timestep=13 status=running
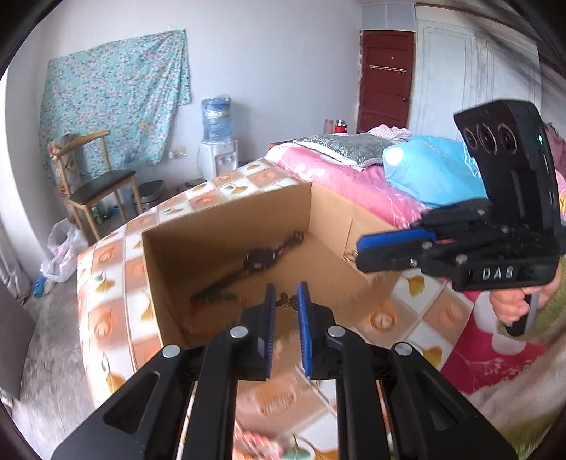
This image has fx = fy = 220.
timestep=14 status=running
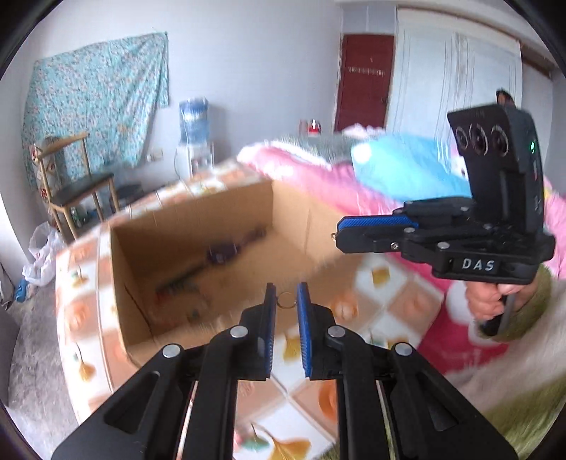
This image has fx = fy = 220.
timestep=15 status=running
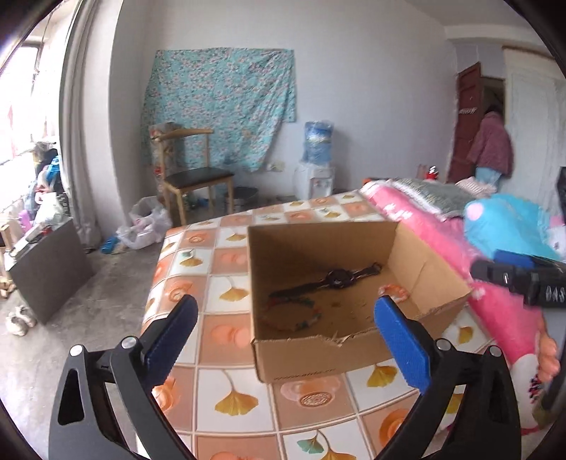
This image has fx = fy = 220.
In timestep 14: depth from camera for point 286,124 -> 2.256 m
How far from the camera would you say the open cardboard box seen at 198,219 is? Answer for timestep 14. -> 0.340 m
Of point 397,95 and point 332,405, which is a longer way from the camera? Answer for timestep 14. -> point 397,95
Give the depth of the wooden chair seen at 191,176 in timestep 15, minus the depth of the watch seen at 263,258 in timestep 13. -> 0.866 m
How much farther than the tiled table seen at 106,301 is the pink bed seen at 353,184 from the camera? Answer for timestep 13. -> 0.294 m
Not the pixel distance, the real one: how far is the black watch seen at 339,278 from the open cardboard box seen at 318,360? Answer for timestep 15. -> 0.200 m
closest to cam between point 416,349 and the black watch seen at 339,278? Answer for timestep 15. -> point 416,349
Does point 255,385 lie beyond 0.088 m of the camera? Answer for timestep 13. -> yes
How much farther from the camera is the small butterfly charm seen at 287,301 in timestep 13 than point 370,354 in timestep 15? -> 0.076 m
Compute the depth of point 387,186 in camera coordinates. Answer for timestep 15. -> 0.772 m
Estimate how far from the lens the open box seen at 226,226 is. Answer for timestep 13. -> 0.329 m
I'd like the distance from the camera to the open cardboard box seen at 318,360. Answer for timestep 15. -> 0.205 m
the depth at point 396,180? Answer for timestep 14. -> 0.541 m
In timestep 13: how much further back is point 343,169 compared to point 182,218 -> 0.356 m
